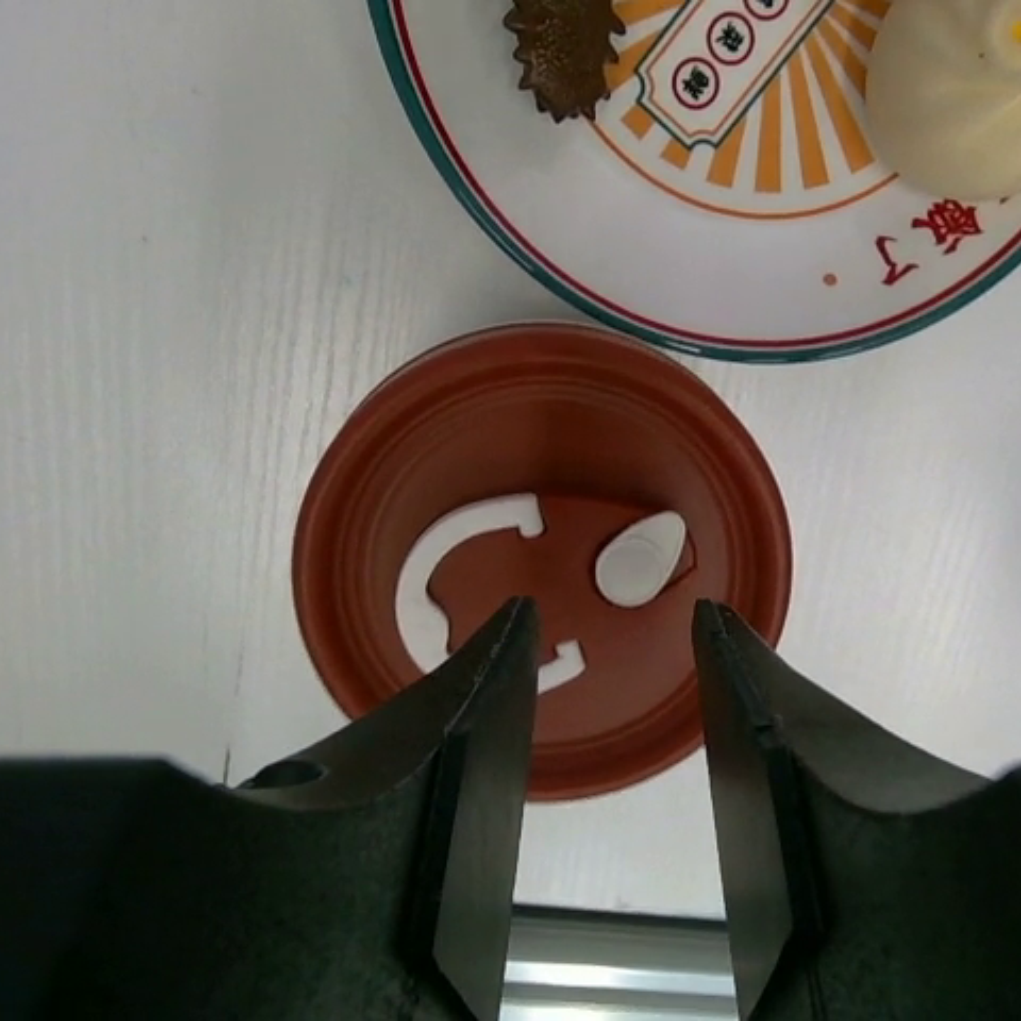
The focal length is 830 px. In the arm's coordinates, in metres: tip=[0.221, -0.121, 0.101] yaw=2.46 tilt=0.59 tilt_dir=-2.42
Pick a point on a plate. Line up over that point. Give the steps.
Plate: at (754, 243)
Going straight down, the gripper lands at: (604, 556)
Error right in the picture ≈ 0.046 m
Error up in the picture ≈ 0.069 m
Picture right, in the arm's axes = (cos(yaw), sin(yaw)) = (cos(2.46), sin(2.46)) = (-0.777, 0.630)
Picture up, in the arm's axes = (-sin(yaw), cos(yaw)) = (-0.630, -0.777)
Move = error right * picture right + error up * picture up = 0.046 * (-0.777, 0.630) + 0.069 * (-0.630, -0.777) = (-0.079, -0.025) m
Goal = tip + move = (0.221, -0.121) + (-0.079, -0.025) = (0.142, -0.146) m
Distance to move = sqrt((-0.079)^2 + (-0.025)^2) = 0.083 m
Lined up before the move (within 0.02 m)? 0.083 >= 0.02, so no
